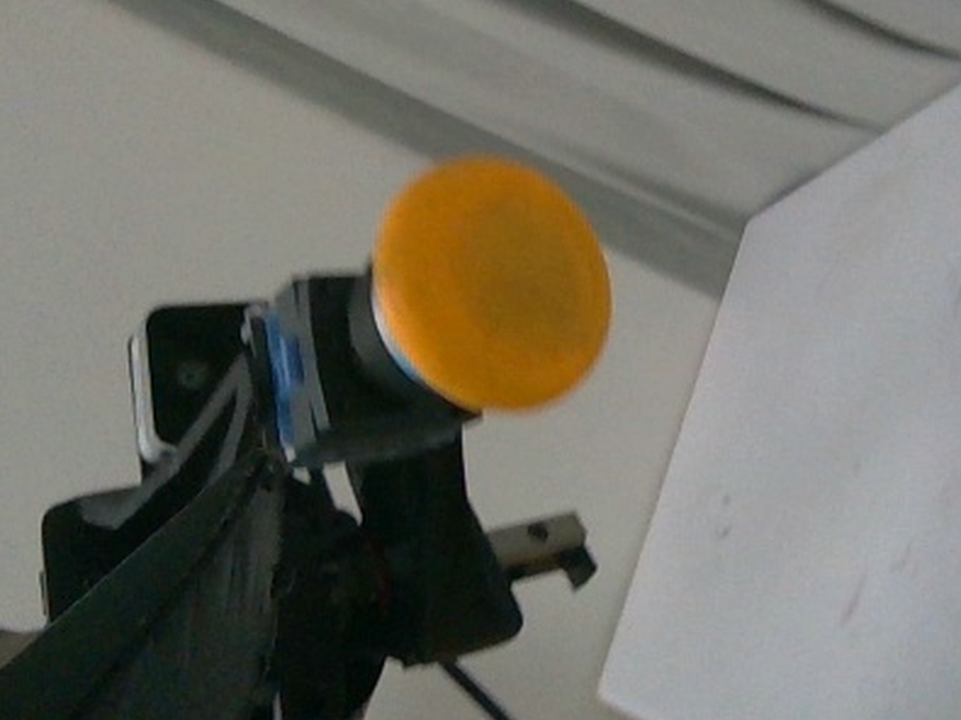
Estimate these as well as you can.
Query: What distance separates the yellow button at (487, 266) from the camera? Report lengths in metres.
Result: 0.142 metres
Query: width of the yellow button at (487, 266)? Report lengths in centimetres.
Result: 3.5 centimetres
